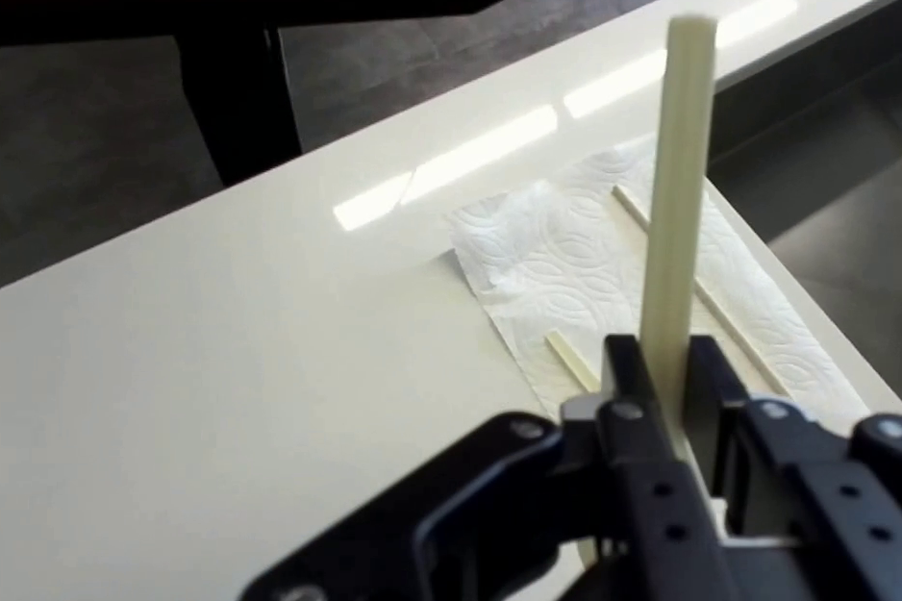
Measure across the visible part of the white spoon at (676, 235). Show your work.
True size ≈ 1.1 cm
Opposite edges: (647, 234), (698, 237)
Size in the image = √((698 − 647)² + (237 − 234)²) = 51 px
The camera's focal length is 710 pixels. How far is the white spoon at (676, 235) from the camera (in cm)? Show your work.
Distance = focal length × true size / size in the image = 710 × 1.1 / 51 = 15.3 cm
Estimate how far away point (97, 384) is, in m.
0.367
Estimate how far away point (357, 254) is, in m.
0.421
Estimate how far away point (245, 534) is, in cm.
35.1
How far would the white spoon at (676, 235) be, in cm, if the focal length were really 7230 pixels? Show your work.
Distance = focal length × true size / size in the image = 7230 × 1.1 / 51 = 155.9 cm
